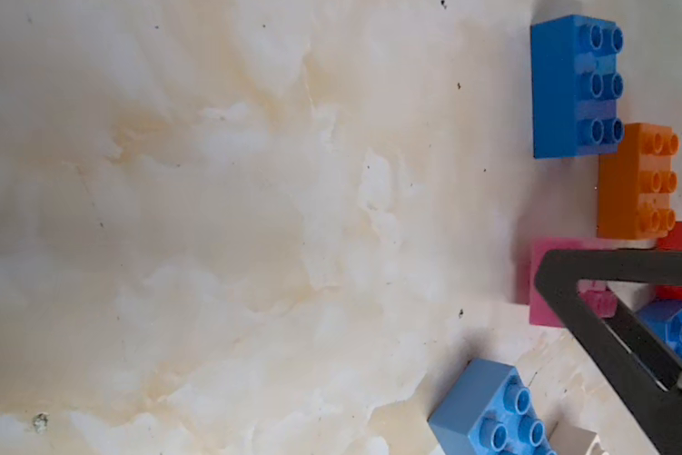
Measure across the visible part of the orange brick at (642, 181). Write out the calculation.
Physical span: about 3.5 cm
Edge pixels: (598, 180), (675, 183)
Span in pixels = sqrt((675 - 598)^2 + (183 - 180)^2) = 77 px
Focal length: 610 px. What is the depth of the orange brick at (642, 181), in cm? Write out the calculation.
Distance from the camera = focal length * physical span / span in pixels = 610 * 3.5 / 77 = 27.7 cm
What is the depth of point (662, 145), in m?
0.27
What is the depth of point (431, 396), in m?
0.21
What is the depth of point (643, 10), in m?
0.29
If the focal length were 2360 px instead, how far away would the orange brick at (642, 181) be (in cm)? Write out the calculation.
Distance from the camera = focal length * physical span / span in pixels = 2360 * 3.5 / 77 = 107.3 cm
